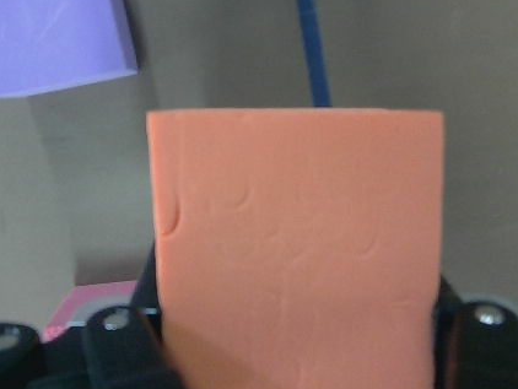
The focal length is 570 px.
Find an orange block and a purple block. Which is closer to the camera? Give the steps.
Orange block: at (298, 216), depth ≈ 11.2 cm
Purple block: at (44, 9), depth ≈ 24.5 cm
Comparison: 11.2 < 24.5
Closer to the camera: orange block
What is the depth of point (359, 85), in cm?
31.9
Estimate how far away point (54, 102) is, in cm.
30.8
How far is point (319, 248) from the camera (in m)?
0.112
